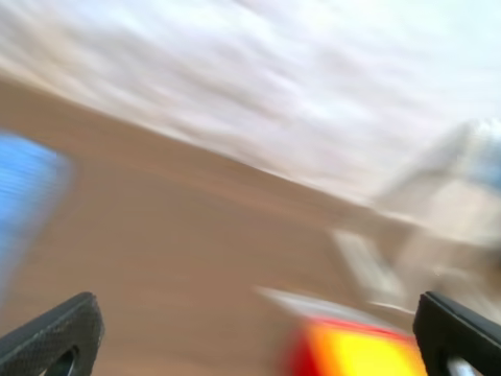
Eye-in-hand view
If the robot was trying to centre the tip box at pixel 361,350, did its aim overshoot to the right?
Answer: no
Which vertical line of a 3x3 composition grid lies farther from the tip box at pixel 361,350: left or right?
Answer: left
